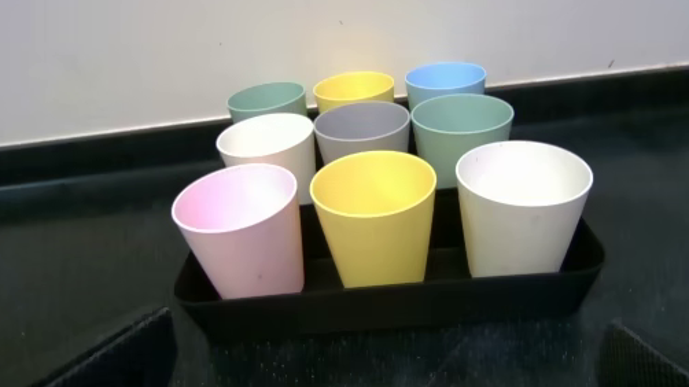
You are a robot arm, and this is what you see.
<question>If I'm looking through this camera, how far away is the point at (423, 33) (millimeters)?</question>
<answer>About 455 millimeters.</answer>
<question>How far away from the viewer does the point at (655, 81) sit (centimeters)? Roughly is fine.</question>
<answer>About 46 centimeters.</answer>
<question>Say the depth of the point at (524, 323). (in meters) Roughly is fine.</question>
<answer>About 0.27 meters.</answer>
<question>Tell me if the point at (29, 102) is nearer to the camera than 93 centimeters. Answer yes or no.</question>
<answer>Yes.</answer>
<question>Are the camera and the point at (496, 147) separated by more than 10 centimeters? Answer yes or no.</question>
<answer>Yes.</answer>
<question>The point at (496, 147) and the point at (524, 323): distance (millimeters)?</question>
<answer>About 112 millimeters.</answer>
